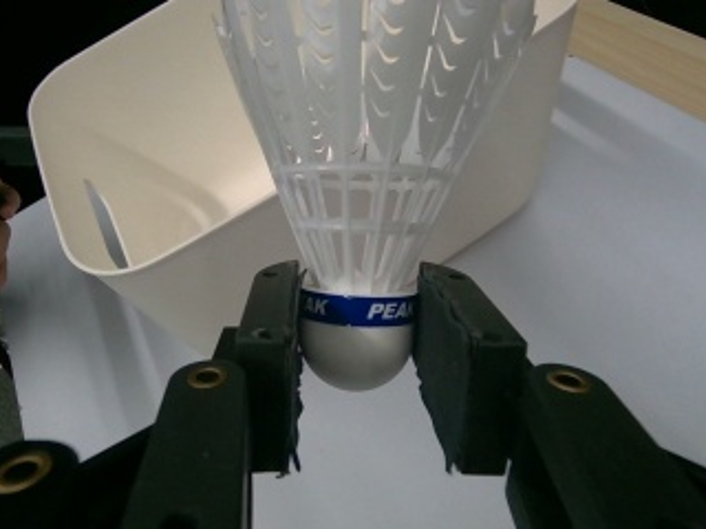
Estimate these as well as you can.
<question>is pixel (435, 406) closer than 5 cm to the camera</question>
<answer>No.</answer>
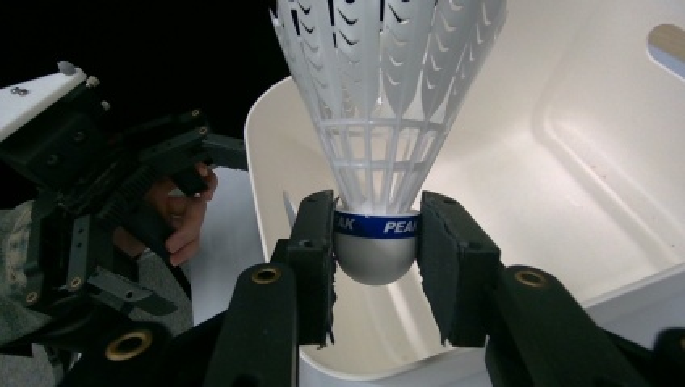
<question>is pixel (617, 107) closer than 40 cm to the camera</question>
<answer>Yes.</answer>
